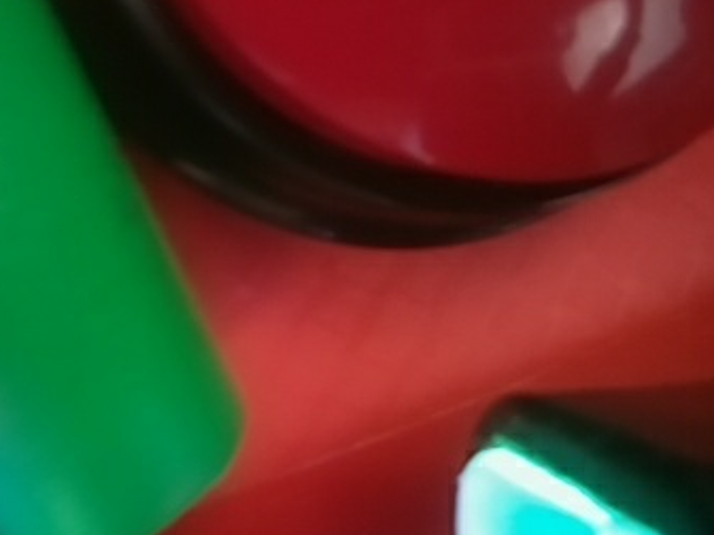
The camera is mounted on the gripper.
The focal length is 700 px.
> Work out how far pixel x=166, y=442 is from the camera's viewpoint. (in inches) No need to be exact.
~2 inches
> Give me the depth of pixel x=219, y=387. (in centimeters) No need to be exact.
~7 centimeters
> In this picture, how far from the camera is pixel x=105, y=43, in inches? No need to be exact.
~2 inches
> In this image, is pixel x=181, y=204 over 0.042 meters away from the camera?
yes
